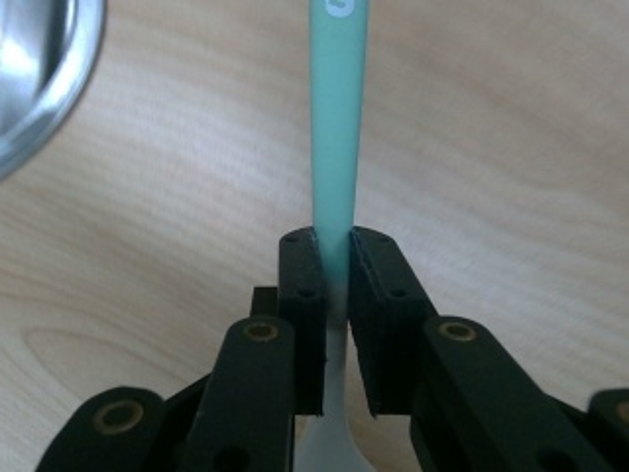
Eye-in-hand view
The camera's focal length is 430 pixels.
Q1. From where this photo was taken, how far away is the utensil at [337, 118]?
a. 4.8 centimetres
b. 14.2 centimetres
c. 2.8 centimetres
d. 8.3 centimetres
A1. d. 8.3 centimetres

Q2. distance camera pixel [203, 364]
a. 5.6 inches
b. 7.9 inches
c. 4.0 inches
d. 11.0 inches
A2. a. 5.6 inches

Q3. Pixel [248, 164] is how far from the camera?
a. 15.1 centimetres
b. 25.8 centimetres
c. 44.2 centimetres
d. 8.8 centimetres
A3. a. 15.1 centimetres

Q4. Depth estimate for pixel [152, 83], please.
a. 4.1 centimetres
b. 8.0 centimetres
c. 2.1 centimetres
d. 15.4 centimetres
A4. d. 15.4 centimetres

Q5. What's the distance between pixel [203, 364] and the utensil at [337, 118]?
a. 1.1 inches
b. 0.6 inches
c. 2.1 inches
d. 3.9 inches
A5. d. 3.9 inches

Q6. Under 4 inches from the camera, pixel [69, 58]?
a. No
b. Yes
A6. a. No

